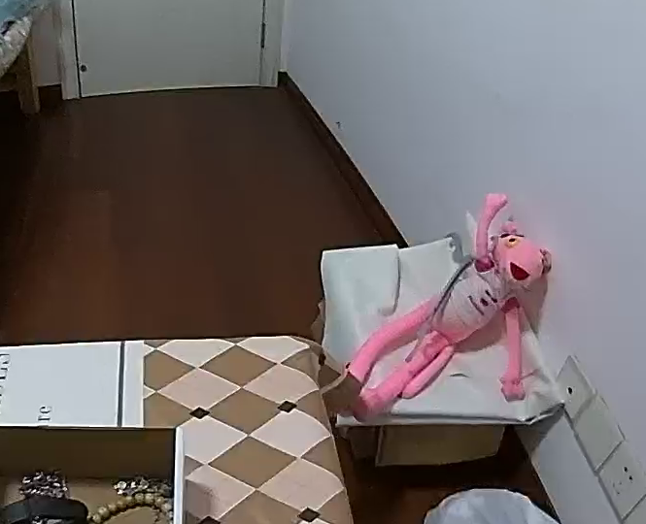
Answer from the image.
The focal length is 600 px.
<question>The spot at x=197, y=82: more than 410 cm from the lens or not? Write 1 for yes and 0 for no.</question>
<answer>0</answer>
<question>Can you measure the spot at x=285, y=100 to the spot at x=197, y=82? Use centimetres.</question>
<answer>39</answer>
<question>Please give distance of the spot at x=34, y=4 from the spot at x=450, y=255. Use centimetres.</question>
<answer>172</answer>
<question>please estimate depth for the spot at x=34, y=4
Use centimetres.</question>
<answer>187</answer>
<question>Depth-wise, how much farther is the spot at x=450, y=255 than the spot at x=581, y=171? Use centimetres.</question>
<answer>33</answer>
